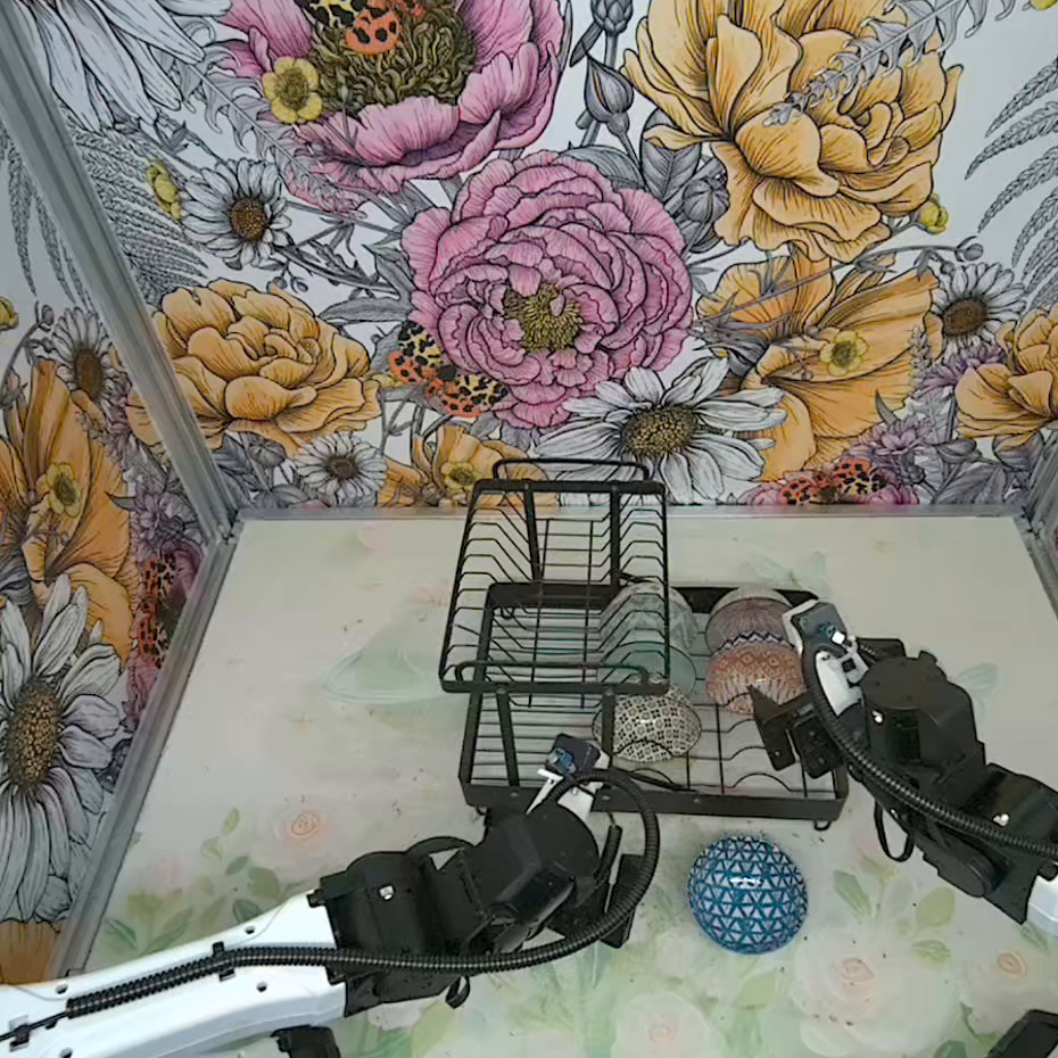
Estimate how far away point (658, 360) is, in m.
1.088
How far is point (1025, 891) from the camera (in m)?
0.537
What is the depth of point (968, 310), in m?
1.039
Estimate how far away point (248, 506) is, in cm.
127.7
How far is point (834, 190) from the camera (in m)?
0.932
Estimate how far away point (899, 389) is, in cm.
113.0
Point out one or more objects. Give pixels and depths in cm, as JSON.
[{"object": "green geometric pattern bowl", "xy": [655, 630], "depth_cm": 79.1}, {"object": "brown diamond pattern bowl", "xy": [658, 725], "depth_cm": 99.1}]
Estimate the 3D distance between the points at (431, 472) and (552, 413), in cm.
20.5
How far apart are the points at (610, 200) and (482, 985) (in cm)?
82.0
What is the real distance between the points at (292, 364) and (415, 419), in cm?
16.6
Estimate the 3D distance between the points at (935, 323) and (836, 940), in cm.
71.8
